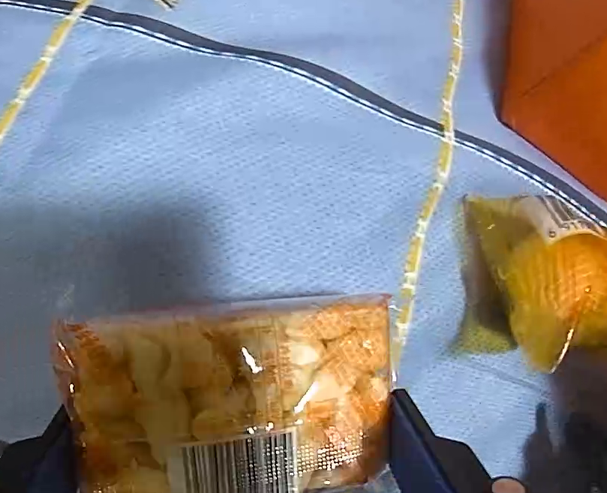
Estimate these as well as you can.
- larger camera distance the point at [465, 170] or the point at [103, 91]: The point at [465, 170].
- the point at [94, 485] camera distance: 83 millimeters.
- the point at [578, 7] to the point at [474, 99] straight line: 68 millimeters.
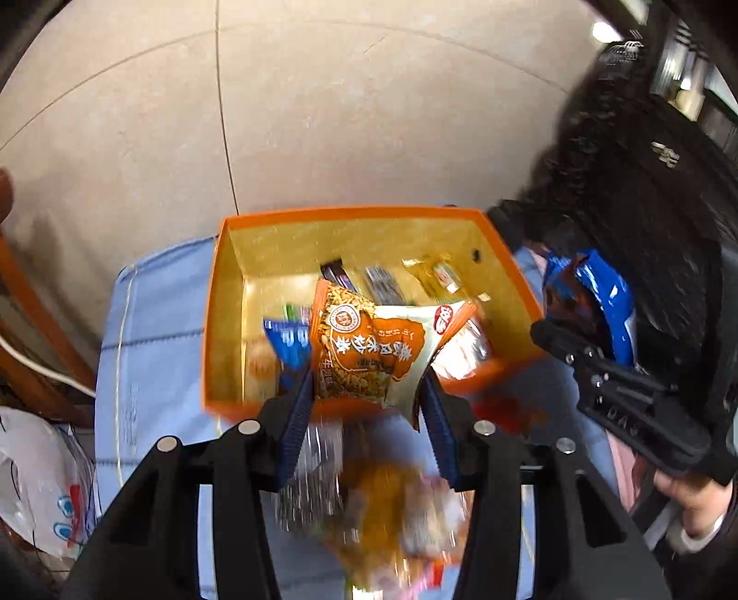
- larger camera distance the point at [206, 249] or the point at [163, 207]: The point at [206, 249].
- the point at [215, 405] camera distance: 189 millimeters.
- the point at [206, 249] to the point at [215, 405] straight line: 295 millimeters.
